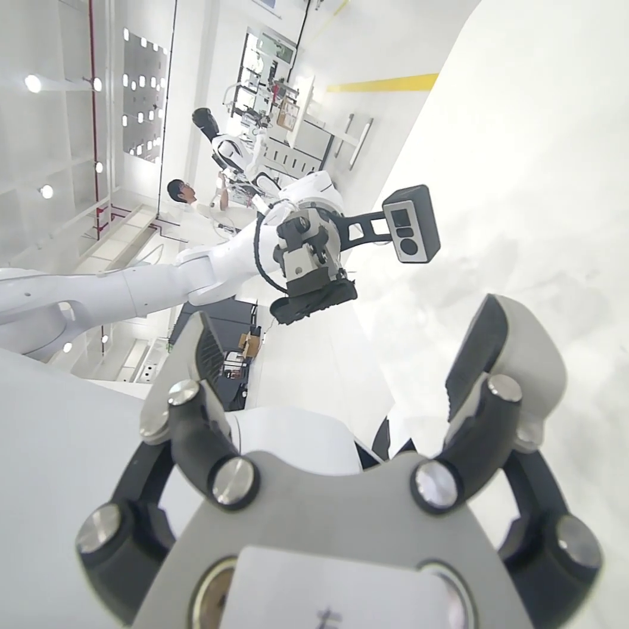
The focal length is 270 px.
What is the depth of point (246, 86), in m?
5.23
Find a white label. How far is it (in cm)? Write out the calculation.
Location: (279, 588)
Edge pixels: (230, 587), (445, 587)
Size in the image = 445 - 230 = 215 px
Physical size ≈ 3.5 cm
Depth = focal length · physical size / size in the image = 270 · 3.5 / 215 = 4.4 cm
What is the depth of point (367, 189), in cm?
227.3
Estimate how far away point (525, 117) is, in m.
0.33
